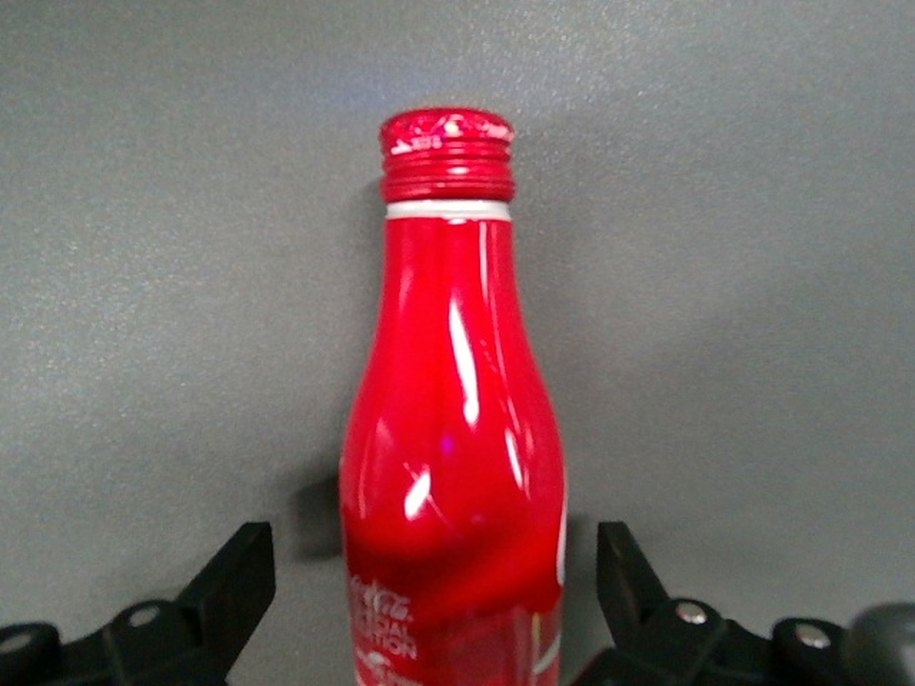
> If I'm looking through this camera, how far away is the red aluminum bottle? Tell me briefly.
It's 11.2 cm away.
